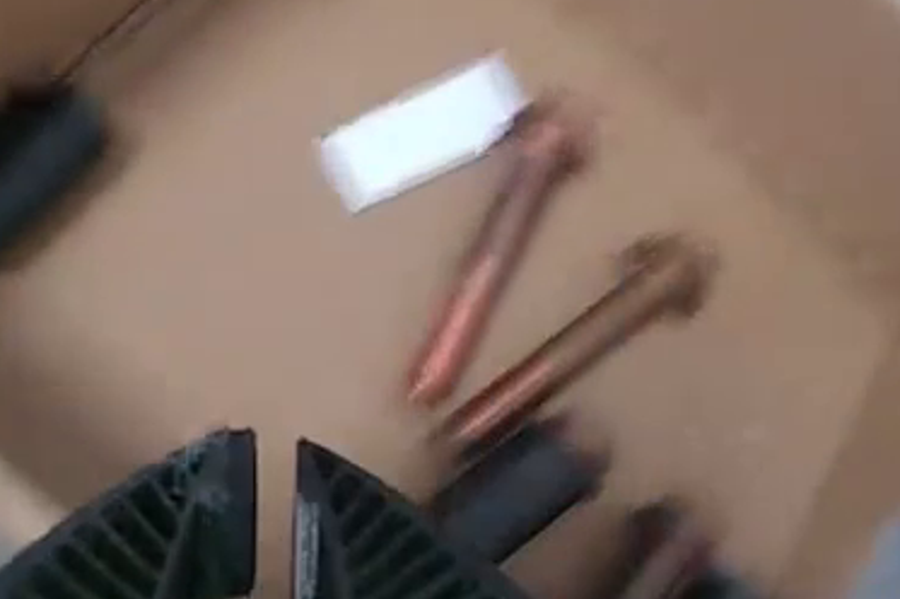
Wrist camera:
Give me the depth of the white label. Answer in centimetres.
24.2 cm
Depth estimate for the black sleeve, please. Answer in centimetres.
19.3 cm
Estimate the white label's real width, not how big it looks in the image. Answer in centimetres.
2.0 cm
